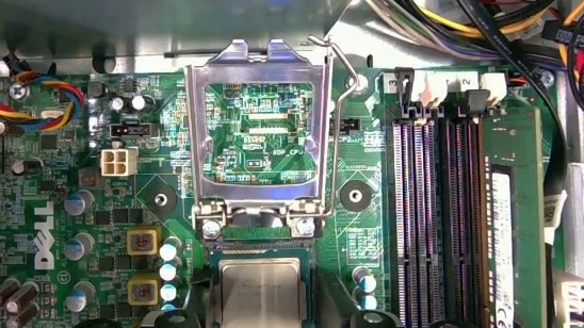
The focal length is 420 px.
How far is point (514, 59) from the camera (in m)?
0.15
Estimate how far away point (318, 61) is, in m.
0.17
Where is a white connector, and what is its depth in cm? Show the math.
Pixel: (117, 162)
Opposite edges: (100, 161), (136, 161)
Span in pixels = 136 − 100 = 36 px
True span ≈ 1.3 cm
Depth = focal length × true span ÷ span in pixels = 420 × 1.3 ÷ 36 = 15.2 cm
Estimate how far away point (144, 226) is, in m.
0.16
